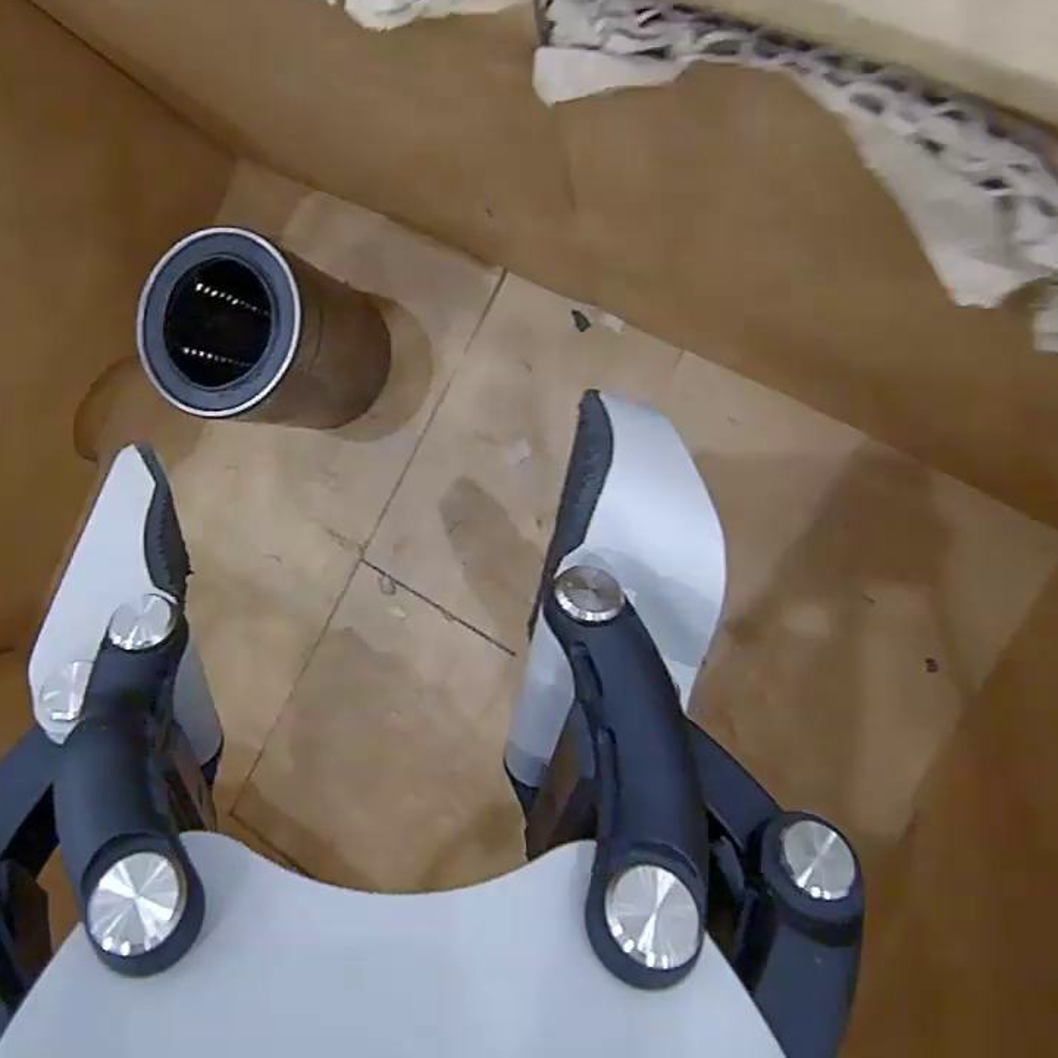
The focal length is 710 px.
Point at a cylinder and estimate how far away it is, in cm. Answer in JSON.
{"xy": [216, 306], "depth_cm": 20.2}
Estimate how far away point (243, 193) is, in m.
0.267
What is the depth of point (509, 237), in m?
0.195
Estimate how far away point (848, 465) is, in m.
0.207
